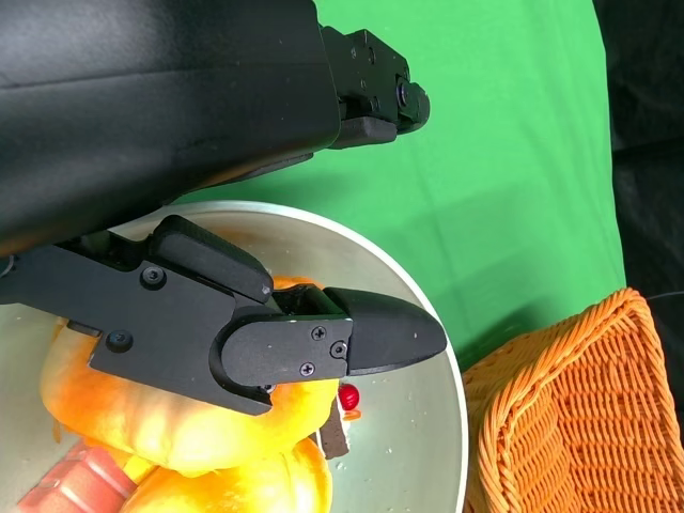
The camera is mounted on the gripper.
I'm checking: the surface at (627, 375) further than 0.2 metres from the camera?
Yes
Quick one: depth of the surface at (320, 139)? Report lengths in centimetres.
Around 9.5 centimetres
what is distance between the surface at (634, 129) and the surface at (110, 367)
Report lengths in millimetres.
Around 777 millimetres
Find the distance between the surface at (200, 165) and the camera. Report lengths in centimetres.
Around 7.2 centimetres
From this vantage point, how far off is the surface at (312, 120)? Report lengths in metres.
Around 0.091 metres
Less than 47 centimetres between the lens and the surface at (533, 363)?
Yes
